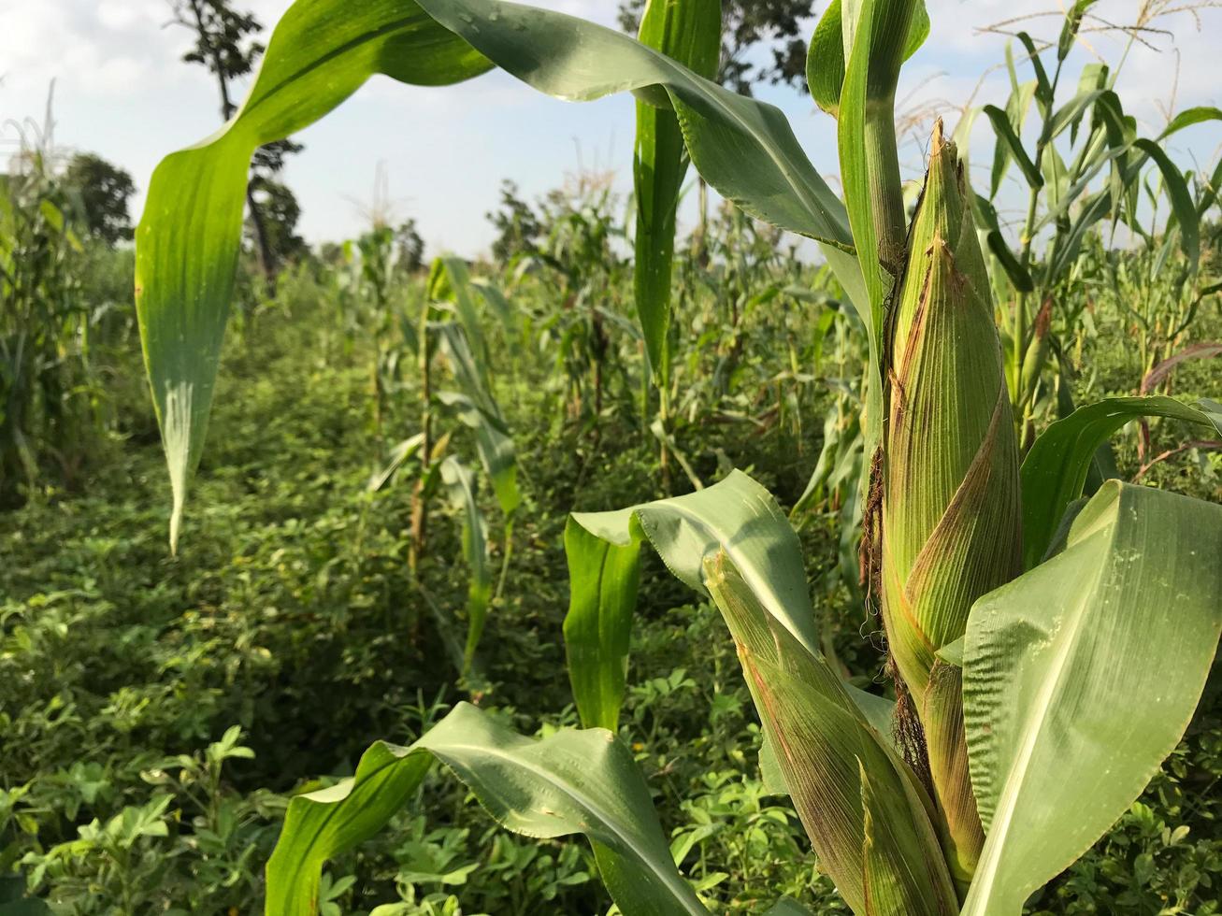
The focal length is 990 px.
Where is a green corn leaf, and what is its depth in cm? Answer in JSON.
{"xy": [682, 553], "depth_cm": 40.1}
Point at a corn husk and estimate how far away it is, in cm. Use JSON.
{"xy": [947, 478], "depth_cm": 31.3}
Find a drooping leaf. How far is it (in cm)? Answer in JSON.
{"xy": [599, 622], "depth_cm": 47.7}
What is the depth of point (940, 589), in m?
0.316
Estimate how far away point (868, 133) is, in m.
0.320
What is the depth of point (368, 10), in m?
0.328
